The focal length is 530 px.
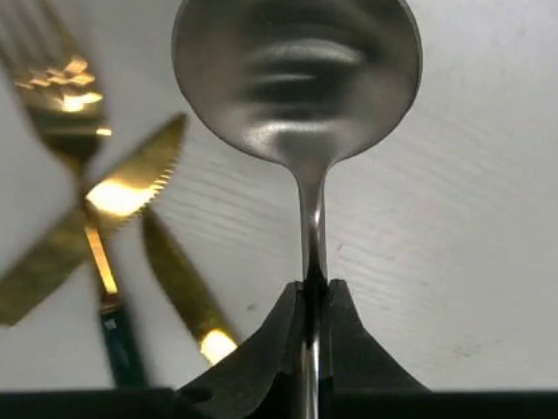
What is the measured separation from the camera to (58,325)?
8.44 inches

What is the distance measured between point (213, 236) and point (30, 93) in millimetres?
75

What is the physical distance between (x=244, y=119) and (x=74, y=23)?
7.7 cm

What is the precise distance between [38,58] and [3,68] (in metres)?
0.012

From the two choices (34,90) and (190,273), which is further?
(190,273)

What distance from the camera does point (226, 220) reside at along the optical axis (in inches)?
7.74

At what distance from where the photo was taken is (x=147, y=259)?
20.2 cm

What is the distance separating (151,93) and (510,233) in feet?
0.465

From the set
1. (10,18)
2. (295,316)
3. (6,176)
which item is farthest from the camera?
(6,176)

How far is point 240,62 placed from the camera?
12.1 centimetres

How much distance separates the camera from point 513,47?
0.171 metres

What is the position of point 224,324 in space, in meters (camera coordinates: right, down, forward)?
(-0.022, 0.046, 0.214)

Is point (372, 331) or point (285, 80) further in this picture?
point (372, 331)

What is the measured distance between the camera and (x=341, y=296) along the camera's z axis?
0.128m

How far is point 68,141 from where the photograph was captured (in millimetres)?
184

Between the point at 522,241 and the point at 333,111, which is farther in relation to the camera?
the point at 522,241

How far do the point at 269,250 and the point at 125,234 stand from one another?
52 millimetres

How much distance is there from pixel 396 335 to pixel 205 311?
0.080 meters

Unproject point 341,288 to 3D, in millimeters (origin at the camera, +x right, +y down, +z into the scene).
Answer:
(16, 20, 136)

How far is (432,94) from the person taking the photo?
178 mm

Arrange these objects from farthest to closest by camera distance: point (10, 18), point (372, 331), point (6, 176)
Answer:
point (372, 331) > point (6, 176) > point (10, 18)

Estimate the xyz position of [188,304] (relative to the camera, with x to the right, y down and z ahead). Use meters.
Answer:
(-0.035, 0.037, 0.210)

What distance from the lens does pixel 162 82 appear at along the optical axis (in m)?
0.176
